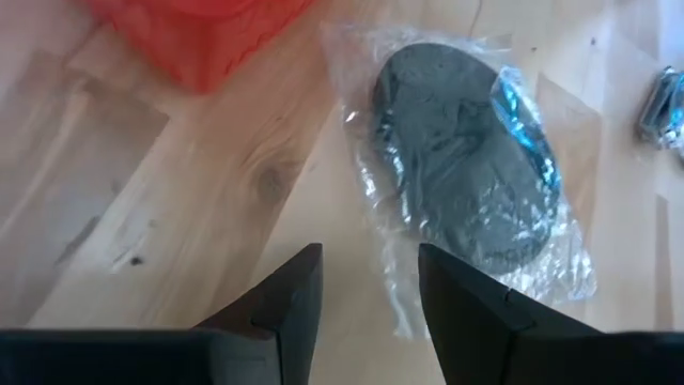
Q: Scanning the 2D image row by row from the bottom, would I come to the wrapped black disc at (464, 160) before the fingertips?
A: No
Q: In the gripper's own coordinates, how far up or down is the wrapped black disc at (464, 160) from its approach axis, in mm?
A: Up by 22 mm
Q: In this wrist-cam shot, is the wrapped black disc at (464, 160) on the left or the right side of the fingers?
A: Right
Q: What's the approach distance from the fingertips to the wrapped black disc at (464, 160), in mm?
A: 36 mm
